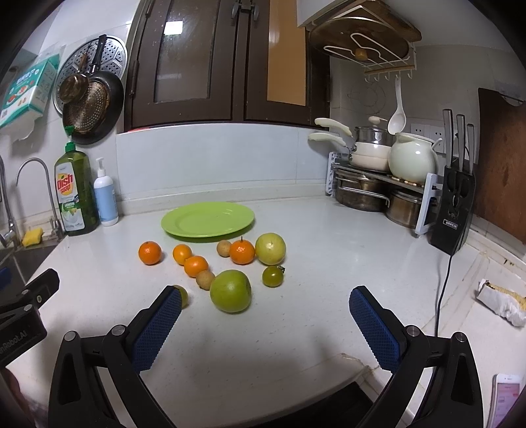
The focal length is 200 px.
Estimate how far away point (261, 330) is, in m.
0.20
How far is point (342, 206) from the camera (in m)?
0.63
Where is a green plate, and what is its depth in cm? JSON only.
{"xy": [203, 219], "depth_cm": 48.3}
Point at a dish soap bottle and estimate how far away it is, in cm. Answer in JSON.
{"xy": [105, 191], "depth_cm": 40.0}
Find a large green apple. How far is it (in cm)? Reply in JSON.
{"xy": [230, 291], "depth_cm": 20.6}
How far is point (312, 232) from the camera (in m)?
0.45
